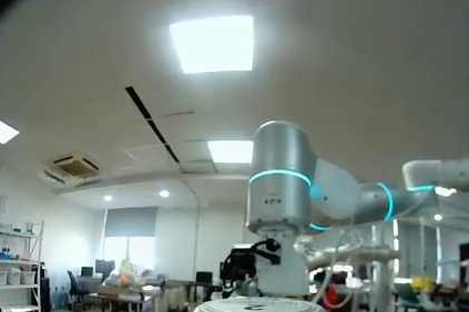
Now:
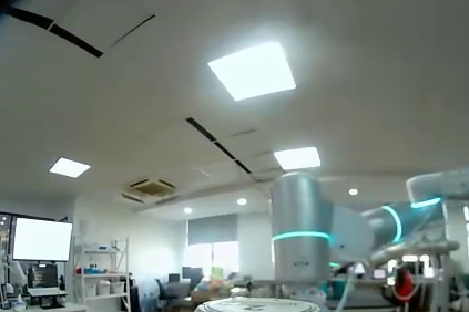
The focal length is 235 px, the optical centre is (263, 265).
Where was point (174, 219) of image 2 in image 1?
[94, 206]
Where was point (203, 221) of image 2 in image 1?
[122, 212]
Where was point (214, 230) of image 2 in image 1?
[132, 223]
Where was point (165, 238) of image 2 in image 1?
[83, 227]
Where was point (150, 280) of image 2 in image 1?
[62, 272]
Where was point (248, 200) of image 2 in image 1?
[171, 193]
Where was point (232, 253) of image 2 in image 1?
[147, 249]
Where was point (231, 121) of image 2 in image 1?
[172, 97]
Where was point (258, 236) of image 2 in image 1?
[177, 233]
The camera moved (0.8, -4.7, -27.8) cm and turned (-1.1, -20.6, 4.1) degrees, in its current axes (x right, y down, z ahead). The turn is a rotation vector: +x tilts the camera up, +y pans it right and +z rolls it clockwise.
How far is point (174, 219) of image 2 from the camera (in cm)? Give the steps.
Match in image 1: (94, 206)
Lens distortion: too large to triangulate
Estimated depth ~ 596.3 cm
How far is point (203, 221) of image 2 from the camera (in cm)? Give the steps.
Match in image 1: (122, 212)
Lens distortion: too large to triangulate
Estimated depth ~ 568.0 cm
